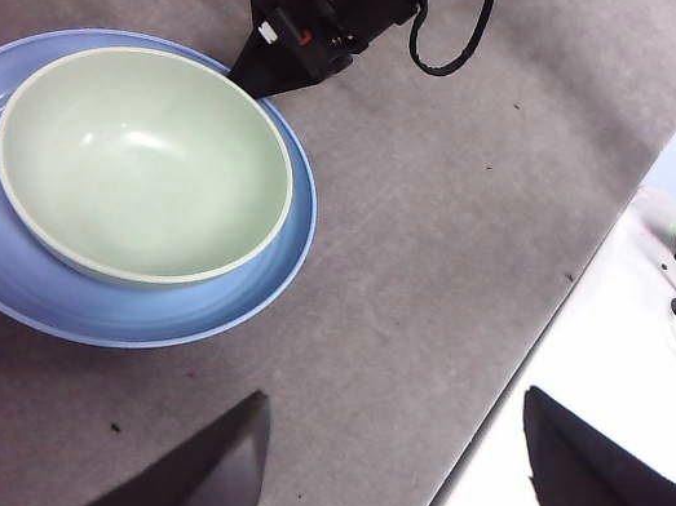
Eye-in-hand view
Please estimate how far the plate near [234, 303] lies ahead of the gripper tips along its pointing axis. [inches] 7 in
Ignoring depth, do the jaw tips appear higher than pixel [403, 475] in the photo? yes
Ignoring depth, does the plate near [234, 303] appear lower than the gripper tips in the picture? no
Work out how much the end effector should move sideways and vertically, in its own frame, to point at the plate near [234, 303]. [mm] left by 87 mm, down by 55 mm
